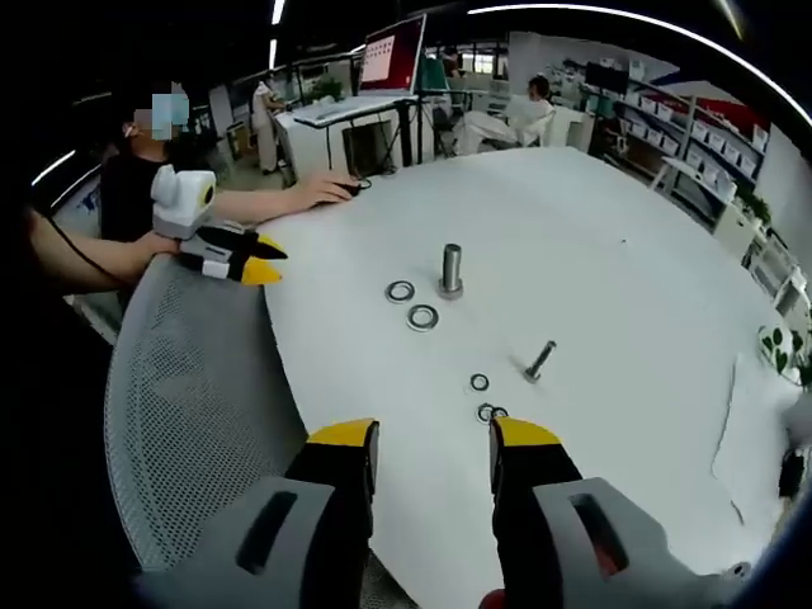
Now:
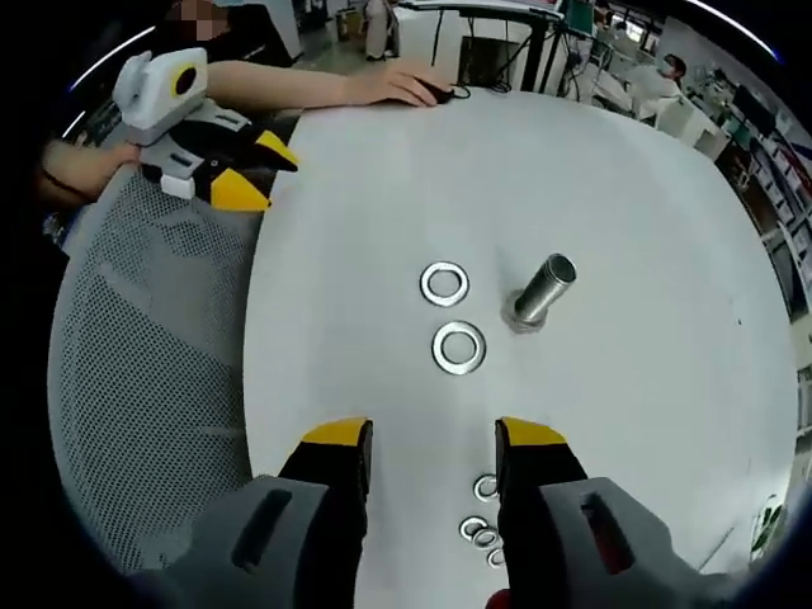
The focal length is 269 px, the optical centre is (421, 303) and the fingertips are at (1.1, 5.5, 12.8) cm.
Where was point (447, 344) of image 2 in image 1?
[414, 318]
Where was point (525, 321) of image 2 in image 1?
[452, 290]
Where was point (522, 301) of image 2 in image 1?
[444, 280]
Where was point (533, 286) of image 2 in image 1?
[444, 267]
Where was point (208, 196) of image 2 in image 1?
[239, 275]
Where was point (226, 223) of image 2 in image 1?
[245, 295]
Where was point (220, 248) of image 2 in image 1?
[241, 312]
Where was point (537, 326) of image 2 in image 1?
[460, 290]
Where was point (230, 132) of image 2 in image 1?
[237, 235]
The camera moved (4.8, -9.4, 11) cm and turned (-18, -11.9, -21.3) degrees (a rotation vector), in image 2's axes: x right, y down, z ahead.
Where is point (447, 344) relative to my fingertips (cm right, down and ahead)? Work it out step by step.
In image 1: (414, 318)
Lens distortion: small
Without the rotation = (414, 318) rotated by (18, 11.9, 21.3) degrees = (481, 240)
Shift in y = 240 - 344 = -104 px
Pixels from centre = 240 - 303 = -63 px
Depth = (focal length · move down - pixels from centre · move ahead) / shift = (269 · (-9.4) - (-63) · 11) / (-104) = (-2528.6 - (-693)) / (-104) = -1835.6 / (-104) = 17.6 cm
Right of the camera = (x - centre x) · depth / focal length = (447 - 421) · 17.6 / 269 = 1.7 cm
Down from the camera = (y - centre y) · depth / focal length = (344 - 303) · 17.6 / 269 = 2.7 cm
Offset = (right, down, depth) - fingertips = (1.7, 2.7, 17.6) - (1.1, 5.5, 12.8) = (0.6, -2.8, 4.8) cm
Would closing now pinch that exact spot? no
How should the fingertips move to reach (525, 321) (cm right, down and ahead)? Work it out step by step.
In image 1: (452, 290)
Lens distortion: small
Without the rotation = (452, 290) rotated by (18, 11.9, 21.3) degrees = (534, 225)
Shift in y = 225 - 321 = -96 px
Pixels from centre = 225 - 303 = -78 px
Depth = (focal length · move down - pixels from centre · move ahead) / shift = (269 · (-9.4) - (-78) · 11) / (-96) = (-2528.6 - (-858)) / (-96) = -1670.6 / (-96) = 17.4 cm
Right of the camera ≈ 7.1 cm
Down from the camera ≈ 1.2 cm
Offset = (right, down, depth) - fingertips = (7.1, 1.2, 17.4) - (1.1, 5.5, 12.8) = (6.0, -4.3, 4.6) cm
Would closing now pinch that exact spot? no
